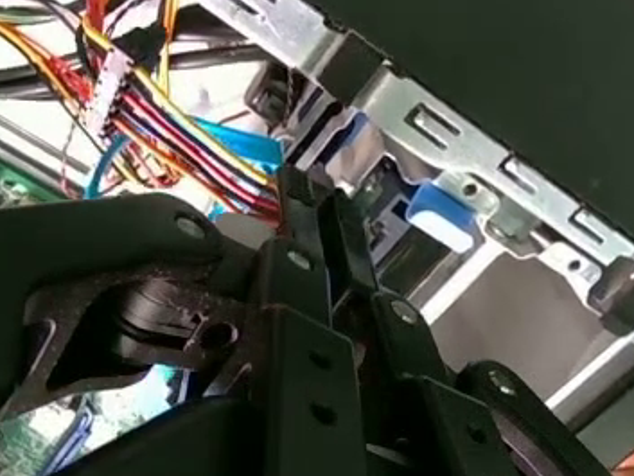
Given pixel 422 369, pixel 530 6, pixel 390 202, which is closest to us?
pixel 422 369

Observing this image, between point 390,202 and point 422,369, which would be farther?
point 390,202

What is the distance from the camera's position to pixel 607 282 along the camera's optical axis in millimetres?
182

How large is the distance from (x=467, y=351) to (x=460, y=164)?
13.8 centimetres

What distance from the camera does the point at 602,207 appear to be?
6.31 inches

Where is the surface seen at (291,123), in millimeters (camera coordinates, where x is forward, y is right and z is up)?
(271, -10, 43)

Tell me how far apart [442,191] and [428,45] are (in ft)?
0.14

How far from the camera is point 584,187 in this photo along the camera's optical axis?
0.519 ft

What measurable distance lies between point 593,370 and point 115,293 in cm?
13.6

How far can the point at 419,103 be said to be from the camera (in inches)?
5.92

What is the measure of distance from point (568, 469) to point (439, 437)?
0.095ft

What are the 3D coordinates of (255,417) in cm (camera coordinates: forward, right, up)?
(8.7, -0.8, -2.2)

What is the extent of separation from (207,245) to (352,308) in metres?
0.03

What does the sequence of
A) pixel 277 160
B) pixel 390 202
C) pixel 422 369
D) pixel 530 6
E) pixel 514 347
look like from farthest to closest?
pixel 514 347
pixel 277 160
pixel 390 202
pixel 530 6
pixel 422 369

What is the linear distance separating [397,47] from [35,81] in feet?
0.55

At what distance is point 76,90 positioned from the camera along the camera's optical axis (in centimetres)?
23.2

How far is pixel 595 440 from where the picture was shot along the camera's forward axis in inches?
7.54

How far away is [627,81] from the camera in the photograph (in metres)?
0.15

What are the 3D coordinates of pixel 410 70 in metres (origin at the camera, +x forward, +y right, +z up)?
(0.144, 0.018, 0.033)

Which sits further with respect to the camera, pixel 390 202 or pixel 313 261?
pixel 390 202

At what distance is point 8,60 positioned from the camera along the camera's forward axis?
0.979ft

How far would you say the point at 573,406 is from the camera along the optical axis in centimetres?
19.3

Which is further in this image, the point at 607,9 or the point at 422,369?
the point at 607,9
